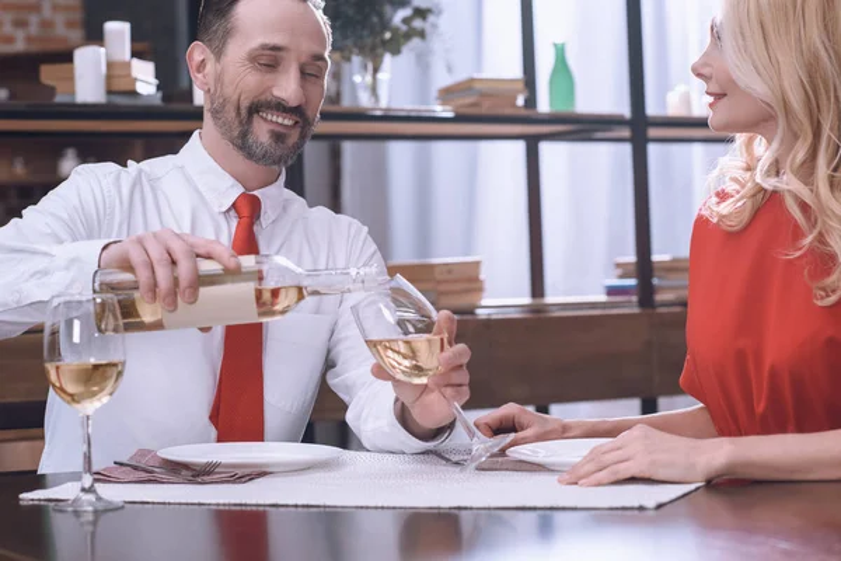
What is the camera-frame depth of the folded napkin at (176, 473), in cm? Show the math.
Edge pixels: (94, 472), (268, 474)
Actual size across the view ≈ 19.5 cm
Size in pixels = √((268 − 94)² + (474 − 472)²) = 174 px
Focal length ≈ 1980 px
Distance = focal length × actual size / size in pixels = 1980 × 19.5 / 174 = 221.9 cm
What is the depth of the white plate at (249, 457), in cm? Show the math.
Edge pixels: (156, 454), (342, 454)
Actual size across the view ≈ 21.6 cm
Size in pixels = 342 − 156 = 186 px
Distance = focal length × actual size / size in pixels = 1980 × 21.6 / 186 = 229.9 cm
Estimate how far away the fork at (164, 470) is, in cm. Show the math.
Edge pixels: (115, 464), (215, 470)
Actual size across the view ≈ 11.3 cm
Size in pixels = √((215 − 115)² + (470 − 464)²) = 100 px
Distance = focal length × actual size / size in pixels = 1980 × 11.3 / 100 = 223.7 cm
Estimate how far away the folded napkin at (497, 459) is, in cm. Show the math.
Edge pixels: (432, 456), (546, 468)
Actual size across the view ≈ 13.0 cm
Size in pixels = √((546 − 432)² + (468 − 456)²) = 115 px
Distance = focal length × actual size / size in pixels = 1980 × 13.0 / 115 = 223.8 cm
